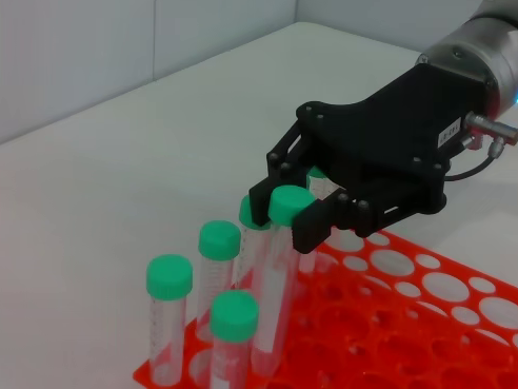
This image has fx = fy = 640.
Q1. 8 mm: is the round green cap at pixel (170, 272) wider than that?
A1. yes

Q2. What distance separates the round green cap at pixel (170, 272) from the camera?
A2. approx. 29.1 cm

